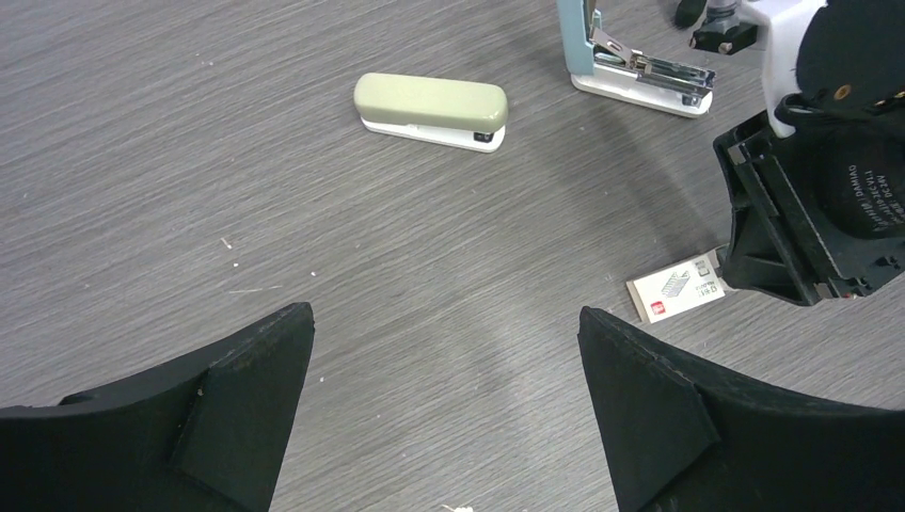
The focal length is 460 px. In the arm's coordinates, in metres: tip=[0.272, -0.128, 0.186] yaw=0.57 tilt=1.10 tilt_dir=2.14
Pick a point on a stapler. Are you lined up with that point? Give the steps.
Stapler: at (667, 85)
Where the gripper would land, going straight down: (445, 341)
Gap right in the picture: about 0.162 m
Gap up in the picture: about 0.182 m
Picture right, in the arm's axes = (cos(yaw), sin(yaw)) = (cos(0.57), sin(0.57)) = (0.842, 0.540)
Picture up, in the arm's axes = (-sin(yaw), cos(yaw)) = (-0.540, 0.842)
Move = gap right * picture right + gap up * picture up = 0.162 * (0.842, 0.540) + 0.182 * (-0.540, 0.842) = (0.038, 0.241) m
Target = tip + move = (0.272, -0.128) + (0.038, 0.241) = (0.310, 0.113) m
Length of the move = sqrt(0.038^2 + 0.241^2) = 0.244 m
Lined up (within 0.02 m)? 0.244 >= 0.02, so no
